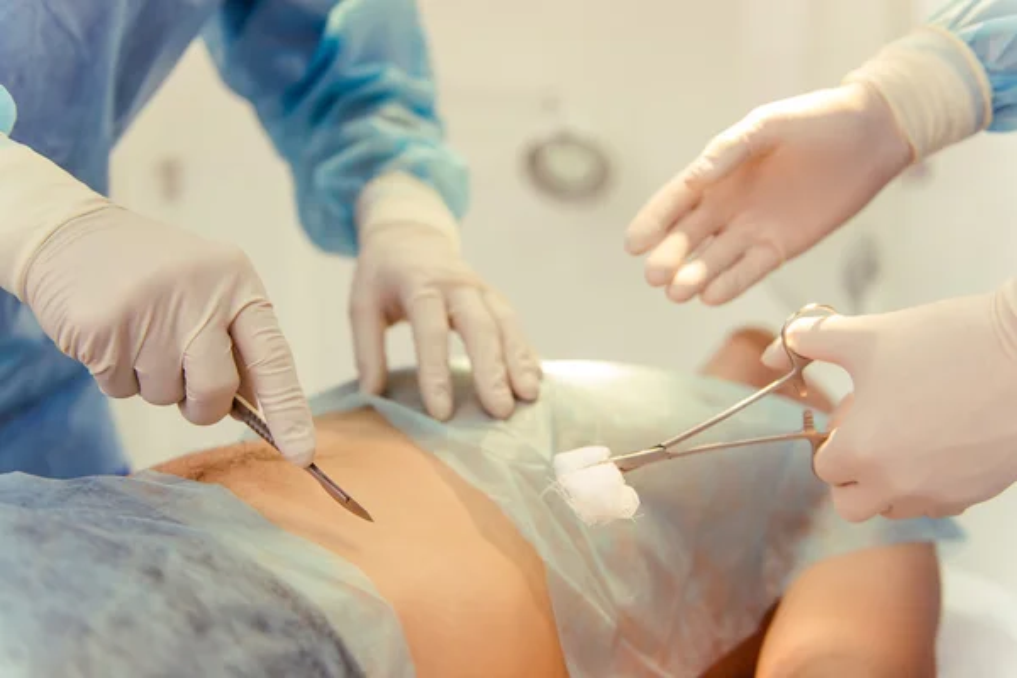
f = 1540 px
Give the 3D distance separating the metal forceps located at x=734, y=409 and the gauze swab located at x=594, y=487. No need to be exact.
9 cm
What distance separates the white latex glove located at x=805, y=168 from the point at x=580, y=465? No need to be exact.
23 cm
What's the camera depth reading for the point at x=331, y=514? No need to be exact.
76 cm
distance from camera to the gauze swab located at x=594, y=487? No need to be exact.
77 cm
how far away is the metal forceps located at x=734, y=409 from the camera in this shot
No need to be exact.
80 cm
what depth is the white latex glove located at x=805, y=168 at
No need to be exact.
88 cm
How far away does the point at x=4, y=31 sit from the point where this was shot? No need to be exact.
80 cm
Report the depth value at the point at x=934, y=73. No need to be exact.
86 cm
